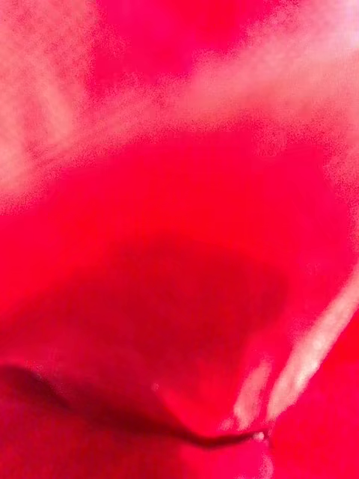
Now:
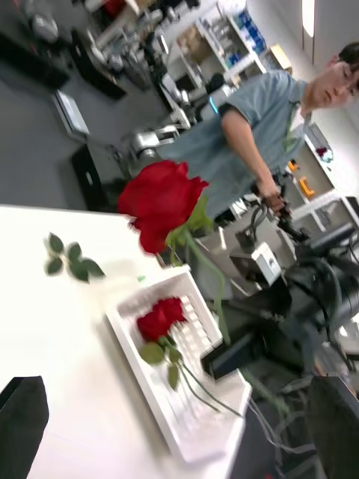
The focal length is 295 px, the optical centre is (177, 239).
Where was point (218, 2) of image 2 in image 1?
out of view
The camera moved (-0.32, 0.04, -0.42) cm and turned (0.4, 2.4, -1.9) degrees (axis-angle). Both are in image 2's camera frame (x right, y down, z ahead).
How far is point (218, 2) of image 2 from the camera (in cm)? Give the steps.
Match in image 1: out of view, so can't triangulate
Estimated depth ~ 457.0 cm
